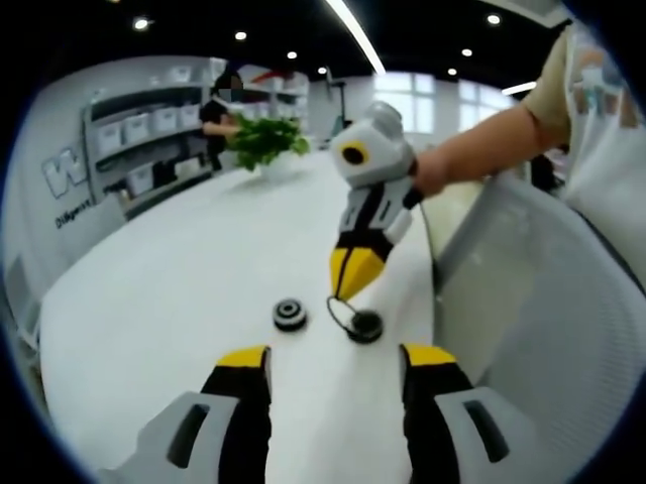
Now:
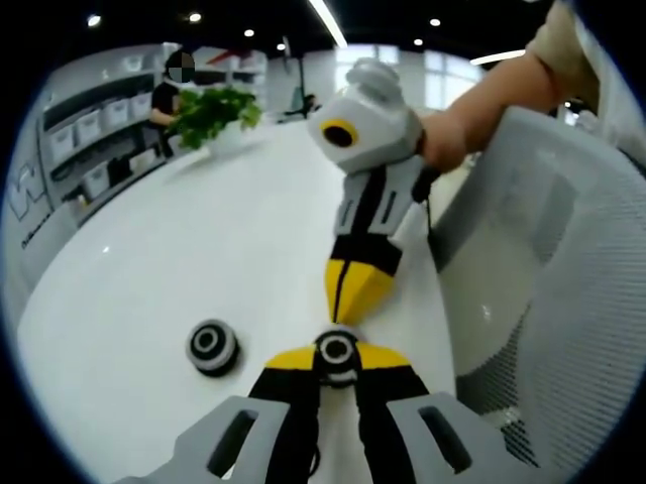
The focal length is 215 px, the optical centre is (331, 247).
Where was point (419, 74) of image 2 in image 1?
[453, 102]
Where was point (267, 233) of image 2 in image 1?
[322, 250]
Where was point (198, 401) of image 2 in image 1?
[273, 346]
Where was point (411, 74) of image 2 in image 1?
[446, 102]
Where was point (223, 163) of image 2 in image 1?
[276, 187]
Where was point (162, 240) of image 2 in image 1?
[234, 246]
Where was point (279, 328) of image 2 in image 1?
[331, 307]
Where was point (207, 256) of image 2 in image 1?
[278, 262]
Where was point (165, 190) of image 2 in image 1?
[223, 203]
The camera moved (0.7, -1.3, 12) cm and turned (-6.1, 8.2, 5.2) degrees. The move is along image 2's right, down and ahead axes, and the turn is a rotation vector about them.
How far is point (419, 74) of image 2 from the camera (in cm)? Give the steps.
Match in image 1: (453, 102)
Lens distortion: too large to triangulate
Depth by eye ≈ 327.2 cm
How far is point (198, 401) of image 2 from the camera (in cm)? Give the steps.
Match in image 1: (273, 346)
Lens distortion: too large to triangulate
Depth by eye ≈ 10.1 cm
